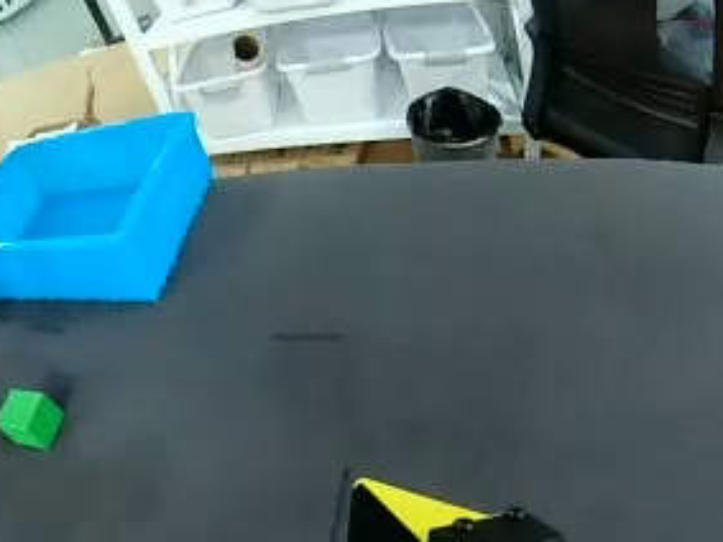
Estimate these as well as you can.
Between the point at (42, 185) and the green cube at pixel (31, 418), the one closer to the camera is the green cube at pixel (31, 418).
